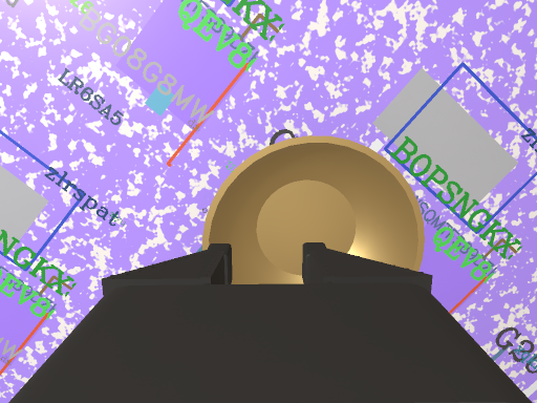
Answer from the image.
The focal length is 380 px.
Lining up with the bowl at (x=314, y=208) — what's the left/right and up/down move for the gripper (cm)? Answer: Right by 2.5 cm, up by 1.2 cm
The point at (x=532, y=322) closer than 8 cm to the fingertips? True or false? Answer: False
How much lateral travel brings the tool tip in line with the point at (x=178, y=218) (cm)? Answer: Left by 4.8 cm
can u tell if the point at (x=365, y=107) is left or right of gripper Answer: Right
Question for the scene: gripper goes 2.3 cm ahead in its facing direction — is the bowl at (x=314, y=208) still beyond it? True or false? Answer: True
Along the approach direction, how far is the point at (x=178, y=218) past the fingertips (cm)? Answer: Around 4.8 cm
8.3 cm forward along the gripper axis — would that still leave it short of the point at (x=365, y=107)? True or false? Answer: False
